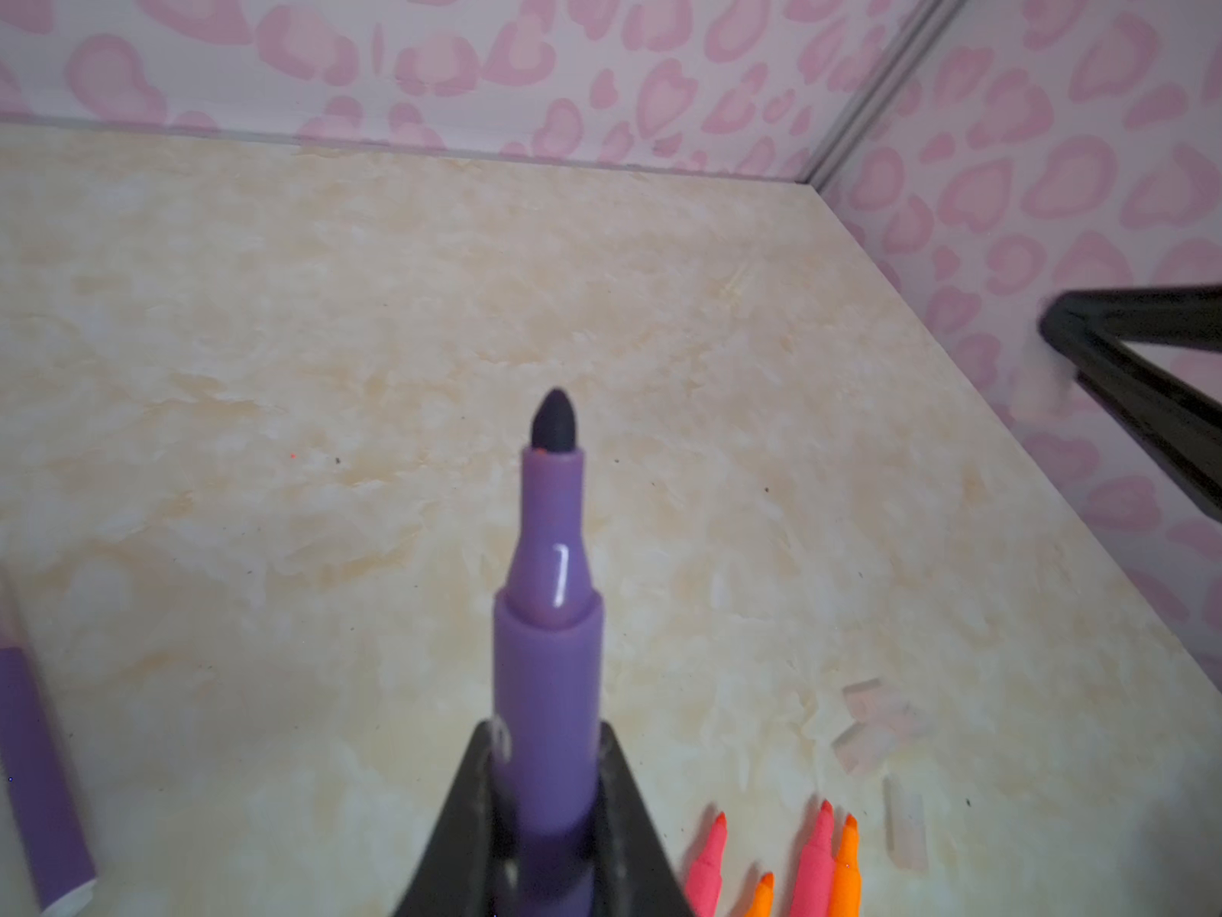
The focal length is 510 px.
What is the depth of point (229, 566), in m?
0.258
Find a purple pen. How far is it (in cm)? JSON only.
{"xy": [546, 603], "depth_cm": 6.3}
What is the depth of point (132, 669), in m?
0.227
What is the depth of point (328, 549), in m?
0.277
